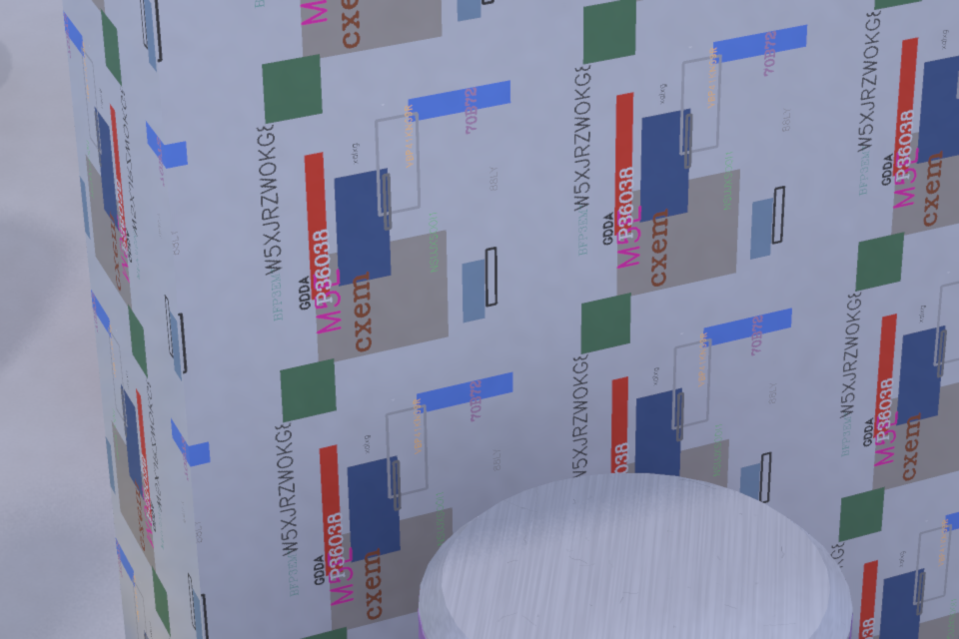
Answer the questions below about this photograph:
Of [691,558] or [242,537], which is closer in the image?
[691,558]

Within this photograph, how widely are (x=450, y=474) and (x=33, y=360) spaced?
26.3cm

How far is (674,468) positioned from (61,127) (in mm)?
401

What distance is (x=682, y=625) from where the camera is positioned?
1.395ft

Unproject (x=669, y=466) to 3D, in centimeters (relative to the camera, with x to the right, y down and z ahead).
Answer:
(3.8, 2.9, 51.1)

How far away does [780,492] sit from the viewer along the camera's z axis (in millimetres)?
526

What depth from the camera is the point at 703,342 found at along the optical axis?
19.70 inches

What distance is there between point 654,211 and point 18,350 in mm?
298

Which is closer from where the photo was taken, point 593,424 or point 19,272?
point 593,424

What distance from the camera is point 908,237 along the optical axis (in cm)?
50.9

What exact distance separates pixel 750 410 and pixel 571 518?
73 millimetres

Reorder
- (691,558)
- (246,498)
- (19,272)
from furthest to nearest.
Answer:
(19,272) > (246,498) > (691,558)

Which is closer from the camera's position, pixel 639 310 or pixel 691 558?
pixel 691 558

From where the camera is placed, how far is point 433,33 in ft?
1.460

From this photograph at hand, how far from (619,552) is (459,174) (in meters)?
0.074

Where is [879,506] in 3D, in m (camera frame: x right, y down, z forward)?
(0.084, 0.039, 0.539)

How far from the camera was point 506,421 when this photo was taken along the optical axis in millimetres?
490

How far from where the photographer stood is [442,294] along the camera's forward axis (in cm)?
47.0

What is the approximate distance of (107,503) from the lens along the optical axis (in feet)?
2.163

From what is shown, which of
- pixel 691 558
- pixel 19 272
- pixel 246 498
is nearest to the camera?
pixel 691 558

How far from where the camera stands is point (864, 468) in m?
0.533

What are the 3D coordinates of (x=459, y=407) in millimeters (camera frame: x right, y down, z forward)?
(-4, 17, 484)

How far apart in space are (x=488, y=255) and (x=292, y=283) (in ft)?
0.125
